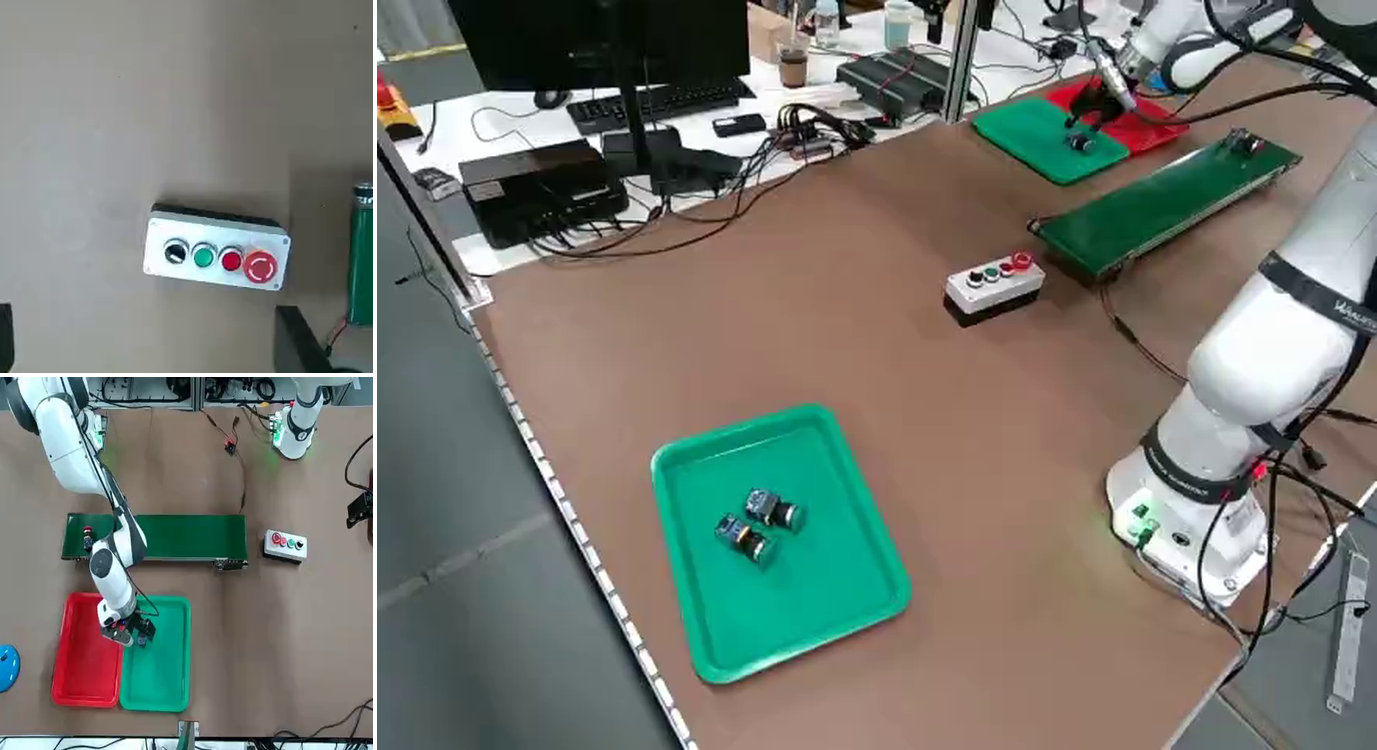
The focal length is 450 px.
**State the distance between the gripper fingertips and the control box at [216, 251]. (Unit: cm)**
~37.9cm.

